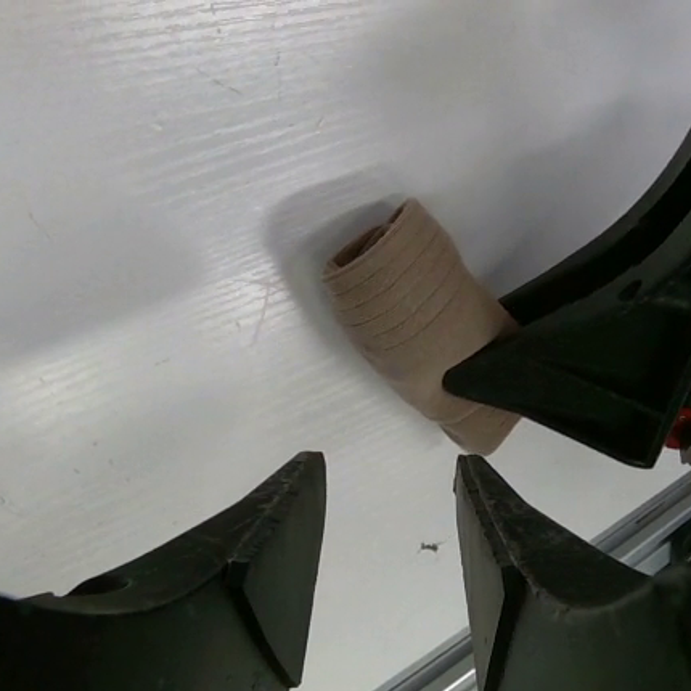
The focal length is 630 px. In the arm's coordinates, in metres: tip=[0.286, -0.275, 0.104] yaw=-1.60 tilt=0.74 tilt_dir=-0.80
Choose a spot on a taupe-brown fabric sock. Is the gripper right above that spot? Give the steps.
Taupe-brown fabric sock: at (407, 304)
Going straight down, the gripper lands at: (253, 357)
Gap right in the image ~ 0.043 m
Gap up in the image ~ 0.020 m
Image right, in the arm's axes = (cos(yaw), sin(yaw)) = (cos(-1.60), sin(-1.60)) = (-0.029, -1.000)
Image up, in the arm's axes = (-sin(yaw), cos(yaw)) = (1.000, -0.029)
Move = gap right * image right + gap up * image up = 0.043 * (-0.029, -1.000) + 0.020 * (1.000, -0.029) = (0.019, -0.044) m
Goal = tip + move = (0.286, -0.275) + (0.019, -0.044) = (0.305, -0.319) m
Length of the move = sqrt(0.019**2 + (-0.044)**2) = 0.048 m
Lined up (within 0.02 m)? 0.048 >= 0.02, so no
